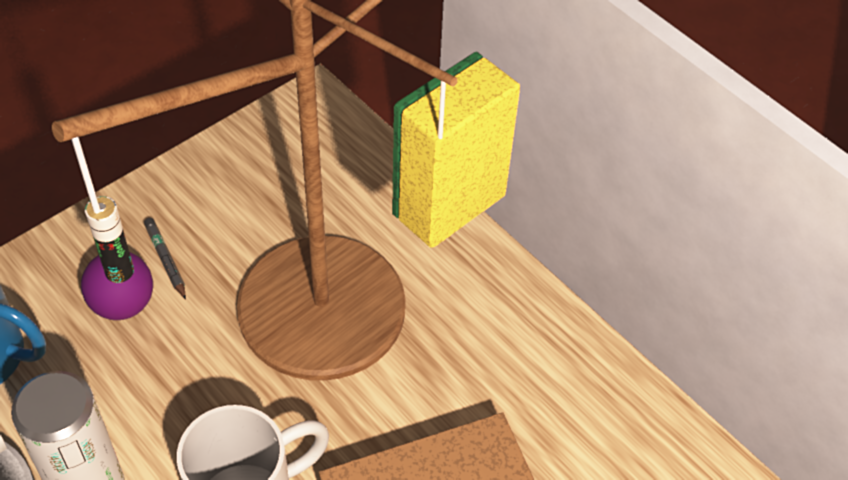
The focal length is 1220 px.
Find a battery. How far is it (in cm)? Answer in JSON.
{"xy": [110, 240], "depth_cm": 73.3}
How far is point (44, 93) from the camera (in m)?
2.19
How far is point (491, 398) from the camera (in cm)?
96.4
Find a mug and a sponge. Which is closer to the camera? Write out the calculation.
Mug: pixel (244, 446), depth: about 89.6 cm
Sponge: pixel (463, 152), depth: about 73.3 cm
Comparison: 73.3 < 89.6
Closer: sponge
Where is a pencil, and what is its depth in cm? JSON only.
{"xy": [165, 256], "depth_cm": 102.6}
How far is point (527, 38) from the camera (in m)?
1.19
